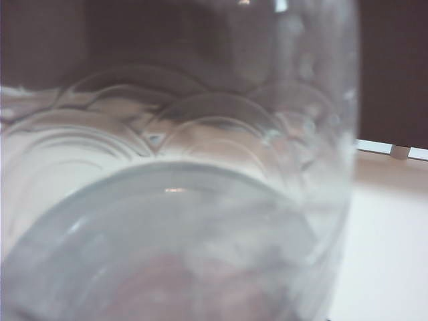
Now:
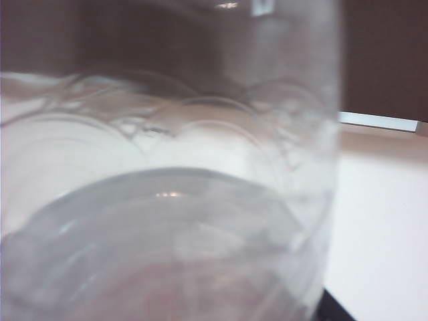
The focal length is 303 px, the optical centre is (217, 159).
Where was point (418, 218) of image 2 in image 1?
[389, 249]
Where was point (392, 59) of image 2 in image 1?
[368, 87]
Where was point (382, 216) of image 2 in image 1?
[356, 247]
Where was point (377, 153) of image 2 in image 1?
[353, 178]
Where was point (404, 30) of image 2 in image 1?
[379, 61]
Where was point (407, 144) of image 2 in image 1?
[382, 167]
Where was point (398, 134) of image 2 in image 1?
[373, 156]
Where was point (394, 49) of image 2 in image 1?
[369, 79]
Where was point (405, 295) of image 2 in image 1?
out of view
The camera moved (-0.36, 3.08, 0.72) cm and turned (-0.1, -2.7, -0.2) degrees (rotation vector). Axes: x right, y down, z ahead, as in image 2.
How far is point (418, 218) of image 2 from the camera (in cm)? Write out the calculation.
In image 1: (389, 249)
Lens distortion: small
Without the rotation = (389, 249) rotated by (0.1, 2.7, 0.2) degrees = (408, 252)
Shift in y = 252 - 218 = 34 px
Pixels from centre = 252 - 159 = 93 px
Depth = (focal length * move down - pixels from centre * move ahead) / shift = (303 * 3.08 - 93 * 0.72) / 34 = (933.24 - 66.96) / 34 = 866.28 / 34 = 25.5 cm
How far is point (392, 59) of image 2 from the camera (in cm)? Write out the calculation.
In image 1: (368, 87)
Lens distortion: small
Without the rotation = (368, 87) rotated by (0.1, 2.7, 0.2) degrees = (387, 85)
Shift in y = 85 - 59 = 26 px
Pixels from centre = 85 - 159 = -74 px
Depth = (focal length * move down - pixels from centre * move ahead) / shift = (303 * 3.08 - (-74) * 0.72) / 26 = (933.24 - (-53.28)) / 26 = 986.52 / 26 = 37.9 cm
